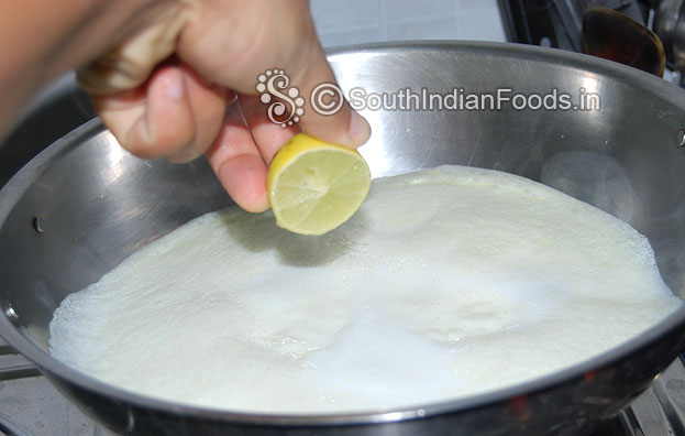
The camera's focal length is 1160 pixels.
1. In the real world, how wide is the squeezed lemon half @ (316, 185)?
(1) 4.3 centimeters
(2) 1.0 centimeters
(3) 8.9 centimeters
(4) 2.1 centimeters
(1) 4.3 centimeters
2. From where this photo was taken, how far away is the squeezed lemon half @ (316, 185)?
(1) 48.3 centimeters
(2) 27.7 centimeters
(1) 48.3 centimeters
